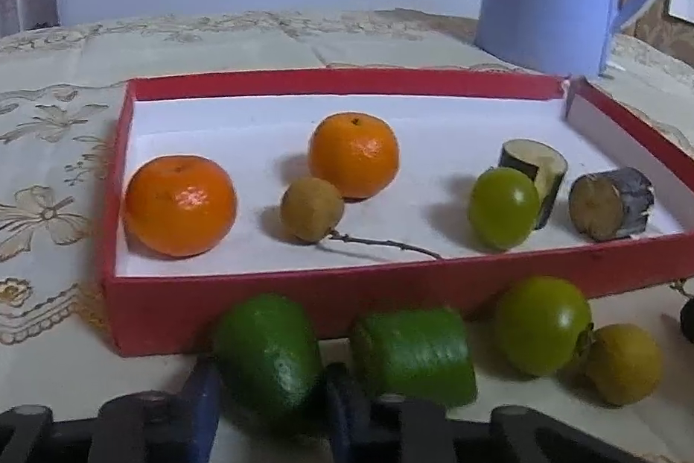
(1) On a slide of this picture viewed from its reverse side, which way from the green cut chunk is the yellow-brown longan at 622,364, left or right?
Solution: left
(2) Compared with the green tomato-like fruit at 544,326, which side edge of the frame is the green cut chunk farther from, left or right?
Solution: right
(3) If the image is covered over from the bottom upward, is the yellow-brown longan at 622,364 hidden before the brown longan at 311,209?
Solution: yes
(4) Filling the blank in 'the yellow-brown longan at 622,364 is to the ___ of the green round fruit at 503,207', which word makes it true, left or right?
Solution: right
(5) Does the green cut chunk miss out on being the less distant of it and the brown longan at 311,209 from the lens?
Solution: no
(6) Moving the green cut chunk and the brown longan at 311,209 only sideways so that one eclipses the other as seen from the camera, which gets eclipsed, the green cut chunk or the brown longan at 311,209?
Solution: the brown longan
